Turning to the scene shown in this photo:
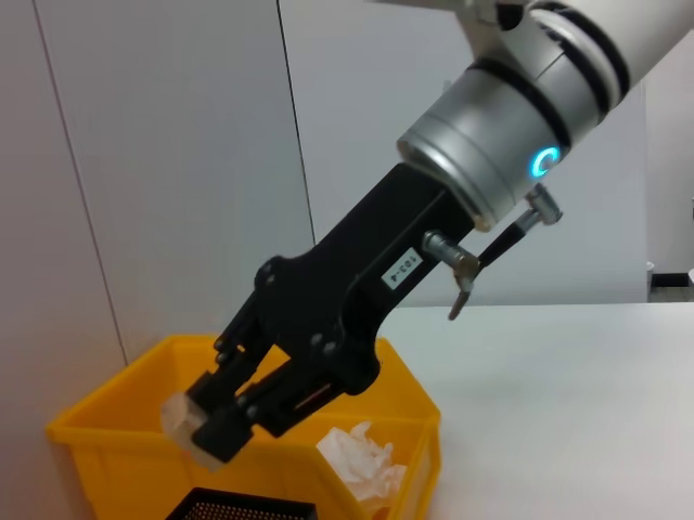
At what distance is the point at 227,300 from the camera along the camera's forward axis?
63.6 cm

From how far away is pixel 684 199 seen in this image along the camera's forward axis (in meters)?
2.52

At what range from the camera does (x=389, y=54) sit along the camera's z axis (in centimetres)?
77.2

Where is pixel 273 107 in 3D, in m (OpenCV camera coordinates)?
(-0.075, -0.177, 0.756)

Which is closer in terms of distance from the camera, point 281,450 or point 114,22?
point 281,450

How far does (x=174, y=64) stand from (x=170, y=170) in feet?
0.30

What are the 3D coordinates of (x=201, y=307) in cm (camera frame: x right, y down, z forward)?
(-12.3, 4.0, 59.0)

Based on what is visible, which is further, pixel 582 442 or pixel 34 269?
pixel 582 442

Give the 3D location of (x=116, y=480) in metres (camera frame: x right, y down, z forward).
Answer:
(-0.138, 0.136, 0.413)

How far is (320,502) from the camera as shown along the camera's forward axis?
0.36 metres

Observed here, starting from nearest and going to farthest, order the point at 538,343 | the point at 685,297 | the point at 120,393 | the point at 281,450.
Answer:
the point at 281,450 → the point at 120,393 → the point at 538,343 → the point at 685,297

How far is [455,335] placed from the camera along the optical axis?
74.7 centimetres

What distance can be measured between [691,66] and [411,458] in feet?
7.73

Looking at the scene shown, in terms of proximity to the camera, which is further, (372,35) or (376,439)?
(372,35)

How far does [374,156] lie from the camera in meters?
0.81

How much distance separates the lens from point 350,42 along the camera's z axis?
77.7cm

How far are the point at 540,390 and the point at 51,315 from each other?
0.42 meters

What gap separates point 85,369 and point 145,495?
0.10 meters

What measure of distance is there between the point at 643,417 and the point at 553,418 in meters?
0.07

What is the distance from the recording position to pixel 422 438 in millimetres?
449

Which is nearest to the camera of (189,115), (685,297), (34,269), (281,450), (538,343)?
(281,450)

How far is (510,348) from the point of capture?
2.287ft

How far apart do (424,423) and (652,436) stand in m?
0.19
